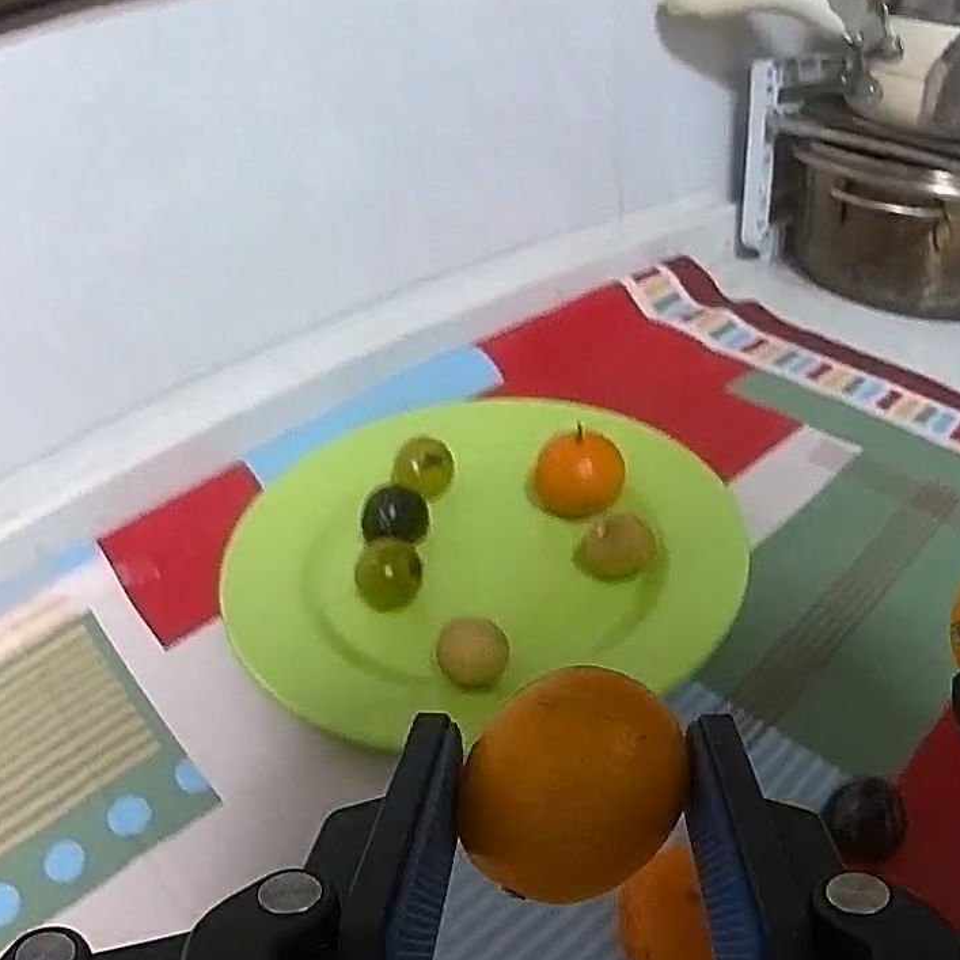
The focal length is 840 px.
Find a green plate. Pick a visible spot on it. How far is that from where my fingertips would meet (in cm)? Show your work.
Where the fingertips would meet: at (569, 742), depth ≈ 13.1 cm
Green plate: at (311, 583), depth ≈ 34.2 cm
Forward = object depth - fingertip depth = 34.2 - 13.1 = 21.1 cm
Right of the fingertips ≈ -11.0 cm
Down from the fingertips ≈ -1.0 cm
Straight-line distance = sqrt(forward^2 + right^2 + down^2) = sqrt(21.1^2 + (-11.0)^2 + (-1.0)^2) = 23.8 cm
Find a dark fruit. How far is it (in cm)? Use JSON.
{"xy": [395, 511], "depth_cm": 35.1}
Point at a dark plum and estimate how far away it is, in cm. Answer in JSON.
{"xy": [864, 816], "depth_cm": 23.5}
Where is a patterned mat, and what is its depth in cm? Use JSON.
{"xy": [40, 800], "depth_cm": 25.9}
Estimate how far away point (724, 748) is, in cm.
11.1
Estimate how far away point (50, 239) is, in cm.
29.6
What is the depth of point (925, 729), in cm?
28.5
